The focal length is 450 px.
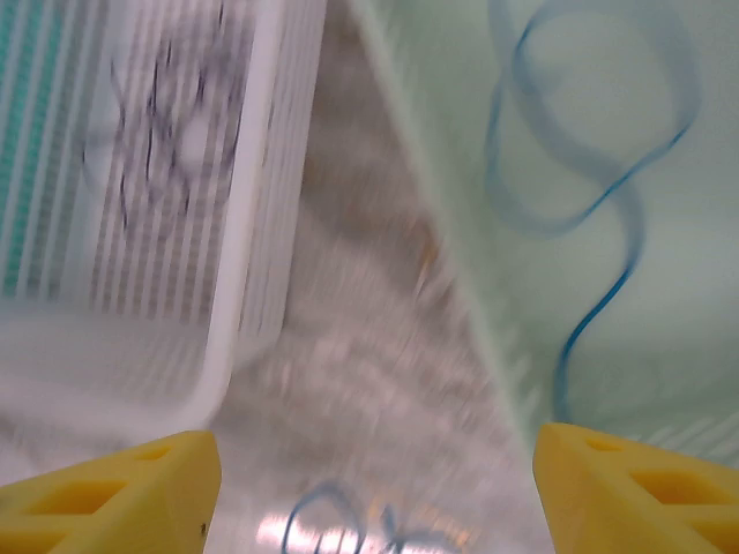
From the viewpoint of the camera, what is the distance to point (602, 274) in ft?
0.759

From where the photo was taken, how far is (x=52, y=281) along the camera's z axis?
0.339 m

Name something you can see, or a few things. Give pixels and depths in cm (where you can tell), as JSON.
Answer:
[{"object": "green basket", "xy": [508, 266], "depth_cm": 24.7}, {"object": "sorted blue cable", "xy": [633, 248]}]

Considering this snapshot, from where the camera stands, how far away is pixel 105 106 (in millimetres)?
361

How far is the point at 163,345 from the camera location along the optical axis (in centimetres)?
29.2

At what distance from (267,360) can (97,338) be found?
4.44 inches

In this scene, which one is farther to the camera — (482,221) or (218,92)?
(218,92)

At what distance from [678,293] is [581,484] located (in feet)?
0.611

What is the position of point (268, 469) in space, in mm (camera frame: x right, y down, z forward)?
(-66, 123, 287)

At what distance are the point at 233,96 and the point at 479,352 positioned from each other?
9.65 inches

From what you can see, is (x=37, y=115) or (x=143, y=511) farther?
(x=37, y=115)

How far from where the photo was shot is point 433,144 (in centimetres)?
27.3

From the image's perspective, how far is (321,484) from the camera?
27.3 centimetres

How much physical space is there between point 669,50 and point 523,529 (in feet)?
0.854

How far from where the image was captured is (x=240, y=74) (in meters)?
0.322

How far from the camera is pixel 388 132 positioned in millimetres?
284

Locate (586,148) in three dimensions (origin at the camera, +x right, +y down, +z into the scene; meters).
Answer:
(0.116, -0.070, 0.241)

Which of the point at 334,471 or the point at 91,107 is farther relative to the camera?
the point at 91,107
